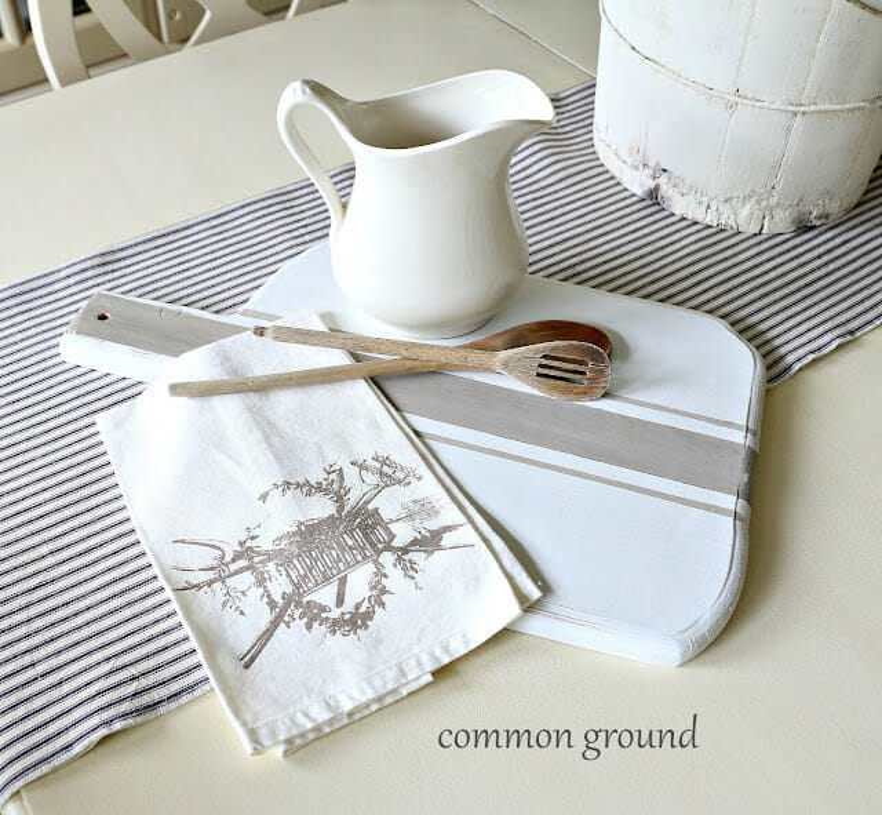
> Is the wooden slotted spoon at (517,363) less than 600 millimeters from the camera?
No
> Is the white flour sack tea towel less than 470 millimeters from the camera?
No
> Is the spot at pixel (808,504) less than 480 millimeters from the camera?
No
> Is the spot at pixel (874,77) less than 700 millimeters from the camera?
No
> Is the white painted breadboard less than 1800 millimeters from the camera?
Yes
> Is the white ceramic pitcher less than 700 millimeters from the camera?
No
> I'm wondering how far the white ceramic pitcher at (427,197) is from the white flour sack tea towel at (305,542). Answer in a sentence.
Measured point to point, the white flour sack tea towel at (305,542) and the white ceramic pitcher at (427,197) are 241 millimeters apart.
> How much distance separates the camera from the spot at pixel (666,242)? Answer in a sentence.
Along the camera's viewing axis, the spot at pixel (666,242) is 1263 millimeters out.
